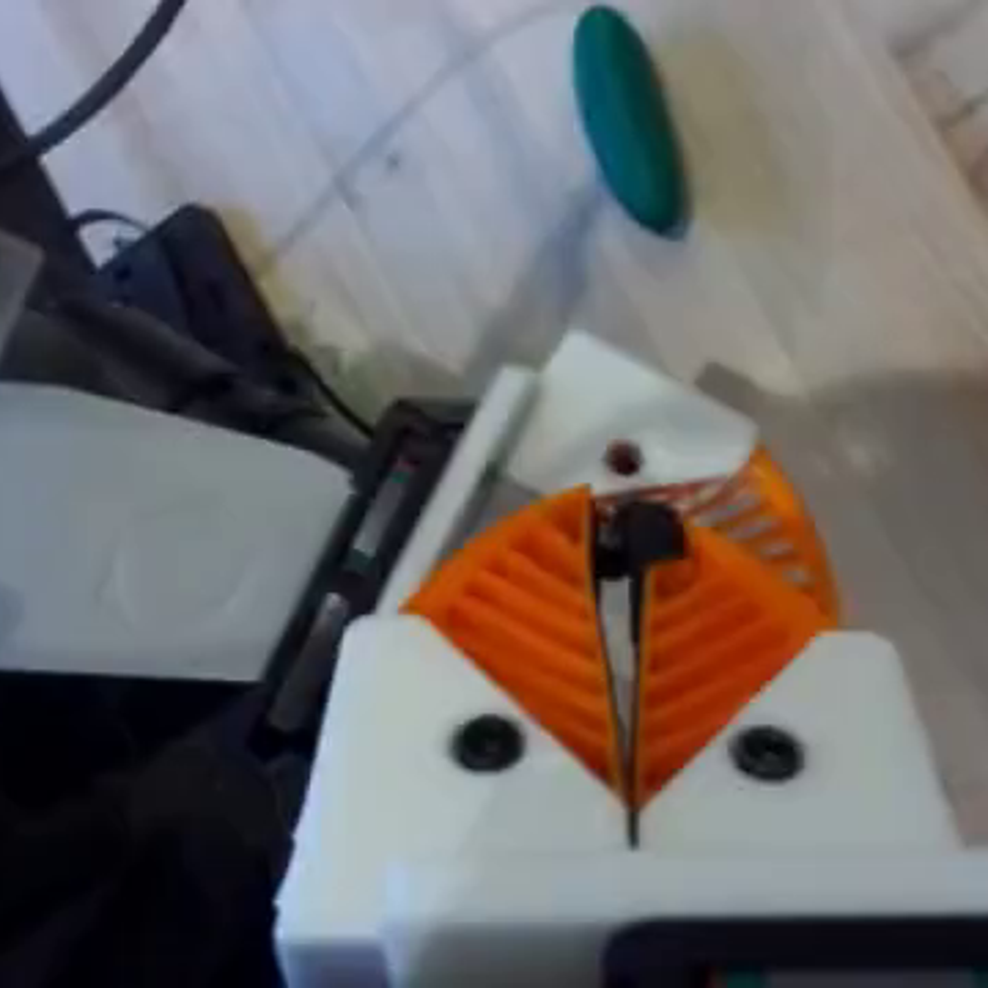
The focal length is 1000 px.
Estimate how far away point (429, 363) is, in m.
0.448
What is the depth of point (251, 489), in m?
0.223
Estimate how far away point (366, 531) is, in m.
0.240
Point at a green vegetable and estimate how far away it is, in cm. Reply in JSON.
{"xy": [624, 108], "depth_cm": 38.5}
